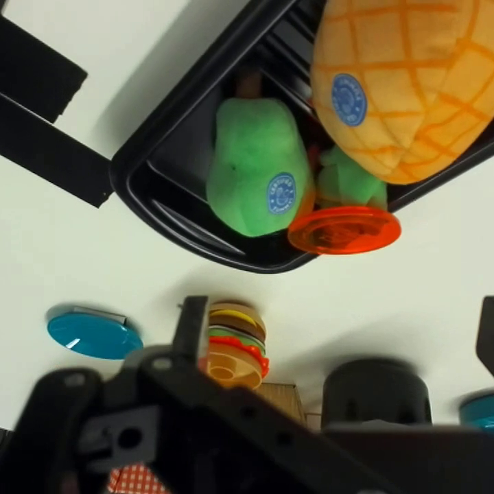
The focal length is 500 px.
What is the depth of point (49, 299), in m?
0.490
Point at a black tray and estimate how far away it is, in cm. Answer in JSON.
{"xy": [186, 237], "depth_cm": 36.5}
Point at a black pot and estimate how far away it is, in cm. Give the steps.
Position in the image: (374, 392)
Opposite edges: (322, 393), (427, 388)
Apparent span = sqrt((427 - 322)**2 + (393 - 388)**2) = 105 px
Real span ~ 11.0 cm
Distance from the camera = focal length * real span / apparent span = 500 * 11.0 / 105 = 52.4 cm
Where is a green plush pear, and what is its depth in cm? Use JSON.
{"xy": [259, 165], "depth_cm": 26.9}
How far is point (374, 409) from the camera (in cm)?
50.2
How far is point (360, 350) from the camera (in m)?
0.534
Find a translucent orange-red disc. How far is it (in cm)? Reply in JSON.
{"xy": [344, 230], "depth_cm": 30.1}
